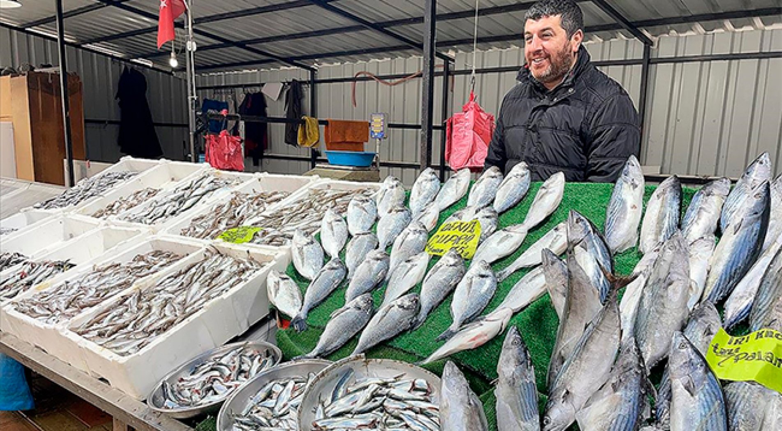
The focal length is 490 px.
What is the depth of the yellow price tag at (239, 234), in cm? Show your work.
Endpoints: (216, 238), (261, 228)
Physical size: about 24.5 cm
Size in the image = sqrt((261 - 216)^2 + (238 - 228)^2) = 46 px
Distance = focal length * physical size / size in the image = 490 * 24.5 / 46 = 261.0 cm
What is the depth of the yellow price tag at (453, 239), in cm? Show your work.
Endpoints: (428, 240), (480, 239)
Physical size: about 20.5 cm
Size in the image = sqrt((480 - 428)^2 + (240 - 239)^2) = 52 px
Distance = focal length * physical size / size in the image = 490 * 20.5 / 52 = 193.2 cm
